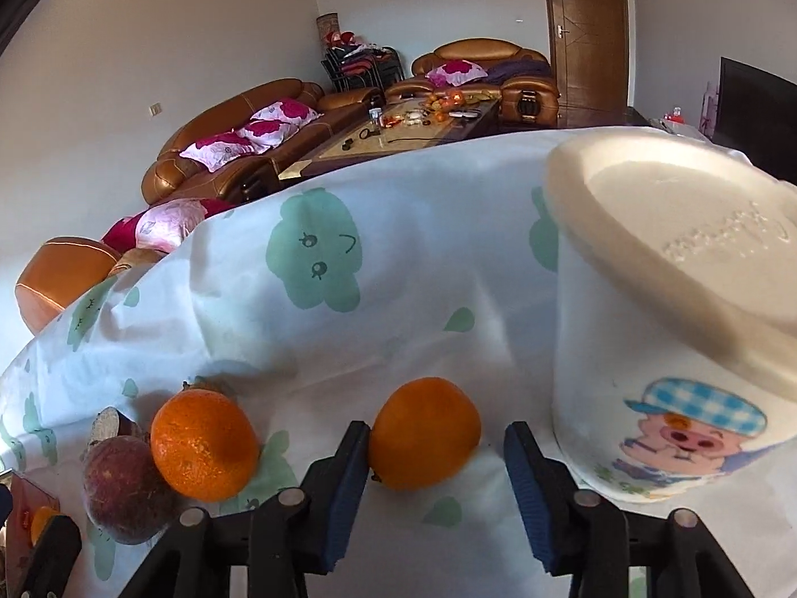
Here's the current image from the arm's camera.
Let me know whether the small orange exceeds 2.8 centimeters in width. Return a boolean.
true
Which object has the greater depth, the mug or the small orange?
the small orange
